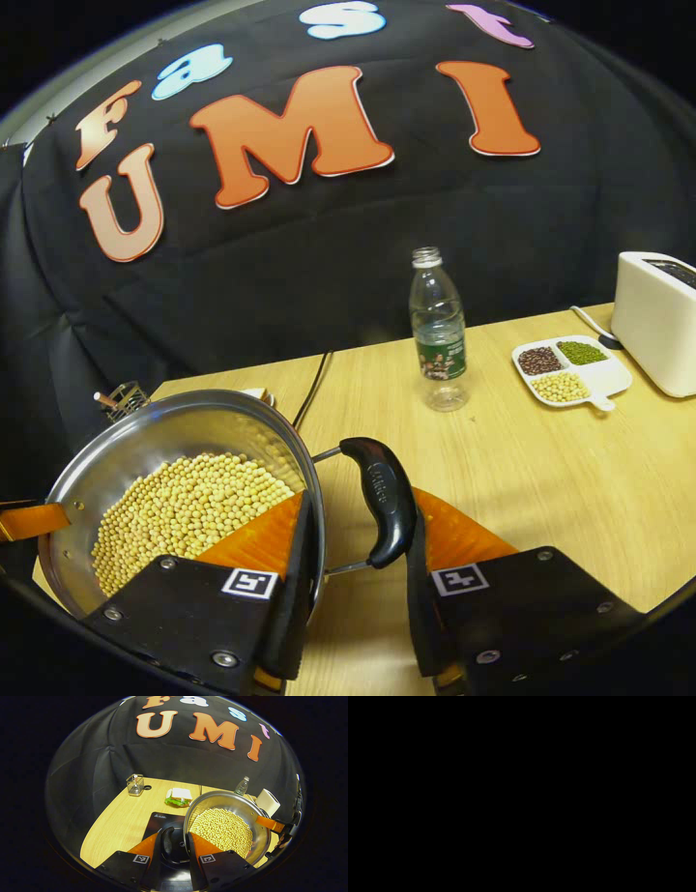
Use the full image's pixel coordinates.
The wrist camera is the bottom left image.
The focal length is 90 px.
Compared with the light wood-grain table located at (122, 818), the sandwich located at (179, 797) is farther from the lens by ninety millimetres.
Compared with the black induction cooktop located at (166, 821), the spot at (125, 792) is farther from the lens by one hundred seventy-two millimetres.
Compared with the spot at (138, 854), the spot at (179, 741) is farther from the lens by four hundred twenty-seven millimetres.
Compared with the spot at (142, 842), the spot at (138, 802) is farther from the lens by three hundred eight millimetres.
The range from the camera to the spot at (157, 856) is sixty-nine millimetres.
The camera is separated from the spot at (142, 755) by five hundred ninety-six millimetres.
